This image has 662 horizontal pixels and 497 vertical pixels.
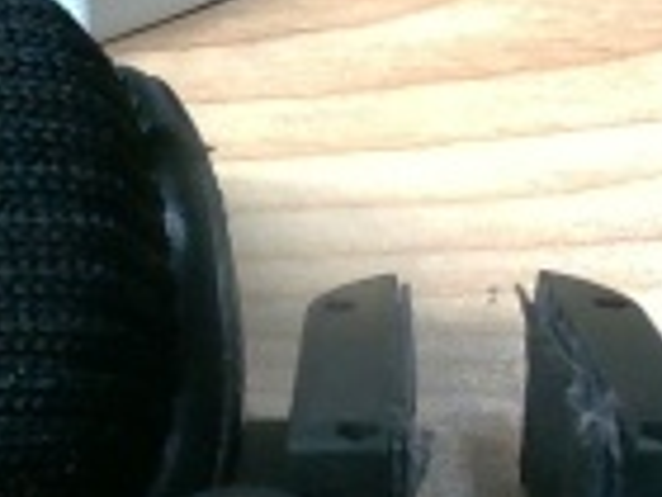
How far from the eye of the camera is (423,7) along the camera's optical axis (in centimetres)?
15.1

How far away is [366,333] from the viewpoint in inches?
3.48

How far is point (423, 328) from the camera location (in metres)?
0.121

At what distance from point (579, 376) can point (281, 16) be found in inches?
3.46

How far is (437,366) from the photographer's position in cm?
11.7

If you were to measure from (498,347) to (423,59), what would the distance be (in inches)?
1.84

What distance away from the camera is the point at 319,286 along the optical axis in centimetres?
12.5

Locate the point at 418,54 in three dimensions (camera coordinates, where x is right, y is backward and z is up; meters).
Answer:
(0.012, -0.146, 0.027)

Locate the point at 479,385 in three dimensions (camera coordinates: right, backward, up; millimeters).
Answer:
(17, -116, -16)

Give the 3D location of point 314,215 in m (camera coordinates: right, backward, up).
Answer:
(-0.002, -0.131, 0.004)

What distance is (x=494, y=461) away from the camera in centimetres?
11.0

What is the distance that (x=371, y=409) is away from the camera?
0.076m

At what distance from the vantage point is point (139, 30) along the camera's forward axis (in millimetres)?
150

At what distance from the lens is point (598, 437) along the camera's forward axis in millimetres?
73

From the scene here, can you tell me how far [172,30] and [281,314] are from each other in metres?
0.051
